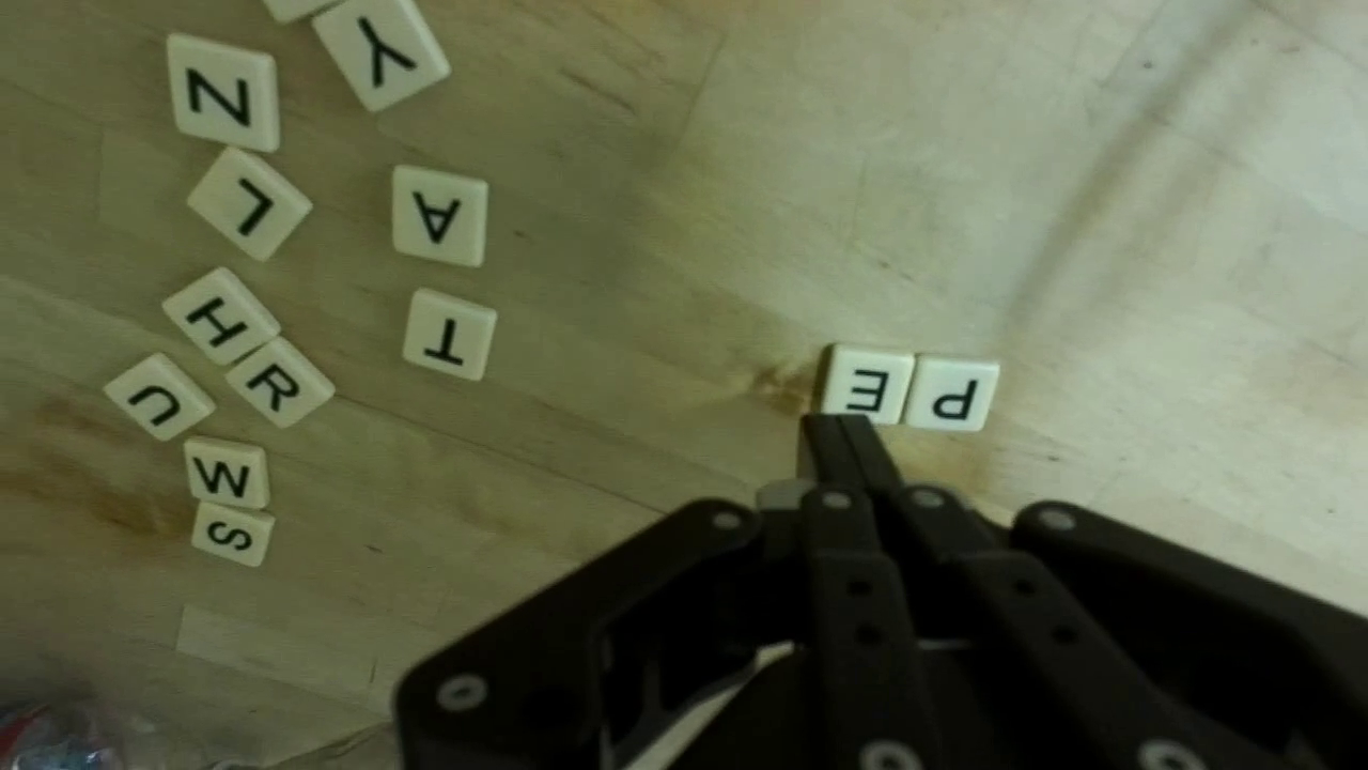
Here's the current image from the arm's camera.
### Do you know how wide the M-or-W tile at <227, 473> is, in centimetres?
Somewhere near 2.0 centimetres.

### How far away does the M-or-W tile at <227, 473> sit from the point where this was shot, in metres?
Roughly 0.203 metres.

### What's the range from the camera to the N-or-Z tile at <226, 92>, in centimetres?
The depth is 15.2 centimetres.

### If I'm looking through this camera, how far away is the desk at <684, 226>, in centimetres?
The desk at <684, 226> sits about 16.8 centimetres away.

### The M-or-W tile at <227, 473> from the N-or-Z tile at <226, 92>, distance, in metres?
Looks like 0.098 metres.

